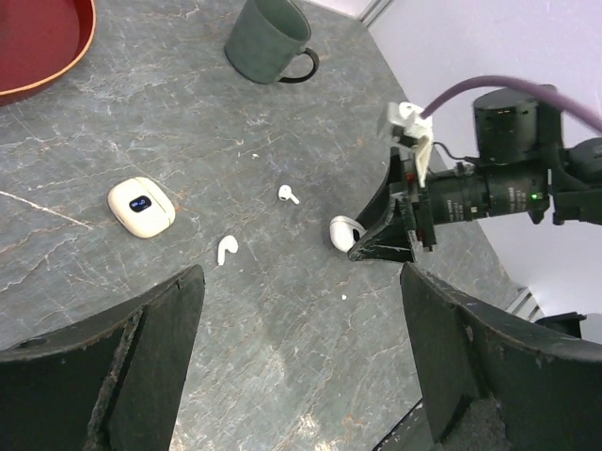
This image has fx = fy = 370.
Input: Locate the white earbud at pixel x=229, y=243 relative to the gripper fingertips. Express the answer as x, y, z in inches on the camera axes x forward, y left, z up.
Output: (8.5, 2.9, 0.1)
